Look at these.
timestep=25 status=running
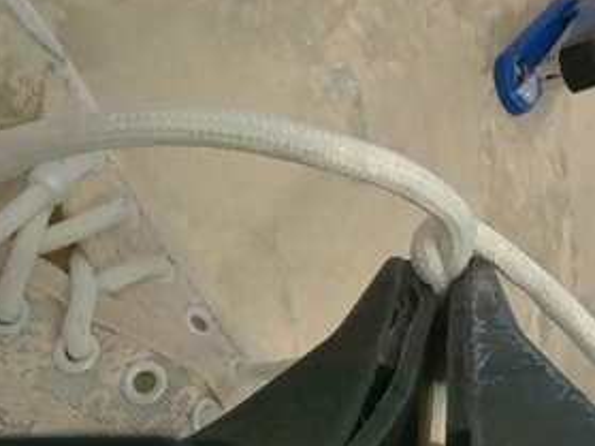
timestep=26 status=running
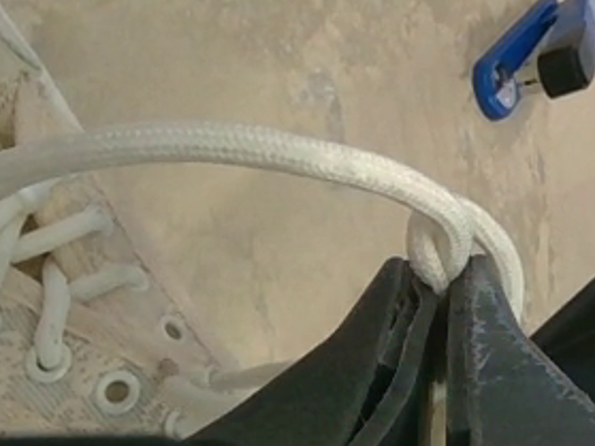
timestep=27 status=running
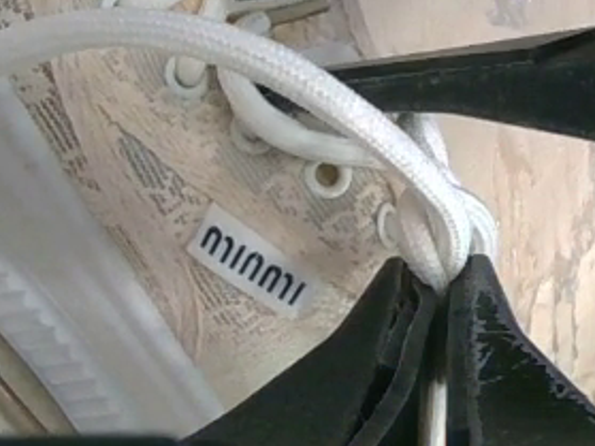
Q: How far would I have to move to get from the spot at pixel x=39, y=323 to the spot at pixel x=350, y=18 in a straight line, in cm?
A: Straight line: 8.6cm.
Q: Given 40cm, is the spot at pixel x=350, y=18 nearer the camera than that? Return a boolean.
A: true
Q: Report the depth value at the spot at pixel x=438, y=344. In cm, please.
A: 11.1cm from the camera.
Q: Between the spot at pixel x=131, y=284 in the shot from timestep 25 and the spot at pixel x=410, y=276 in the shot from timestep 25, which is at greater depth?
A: Looks like the spot at pixel x=131, y=284 in the shot from timestep 25.
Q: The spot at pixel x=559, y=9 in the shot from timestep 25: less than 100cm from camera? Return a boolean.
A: true
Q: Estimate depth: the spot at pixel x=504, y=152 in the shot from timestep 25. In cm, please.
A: I'd say 50.1cm.
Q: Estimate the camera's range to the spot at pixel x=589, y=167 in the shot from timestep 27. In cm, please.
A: I'd estimate 41.7cm.
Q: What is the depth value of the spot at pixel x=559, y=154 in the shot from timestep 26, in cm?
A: Maybe 59.3cm.
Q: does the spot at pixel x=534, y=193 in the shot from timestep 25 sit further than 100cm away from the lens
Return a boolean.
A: false
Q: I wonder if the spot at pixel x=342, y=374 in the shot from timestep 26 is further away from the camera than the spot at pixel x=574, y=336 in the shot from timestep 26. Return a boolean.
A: false
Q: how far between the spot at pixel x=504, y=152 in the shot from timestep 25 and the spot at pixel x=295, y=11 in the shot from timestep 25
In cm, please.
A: It's about 17.4cm.
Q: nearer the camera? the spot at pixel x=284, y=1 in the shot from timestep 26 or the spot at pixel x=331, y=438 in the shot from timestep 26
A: Closer: the spot at pixel x=331, y=438 in the shot from timestep 26
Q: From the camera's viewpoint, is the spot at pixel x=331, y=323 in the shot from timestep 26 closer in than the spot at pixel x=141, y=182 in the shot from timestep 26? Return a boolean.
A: false
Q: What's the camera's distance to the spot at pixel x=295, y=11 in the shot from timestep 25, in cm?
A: That's 38.0cm.
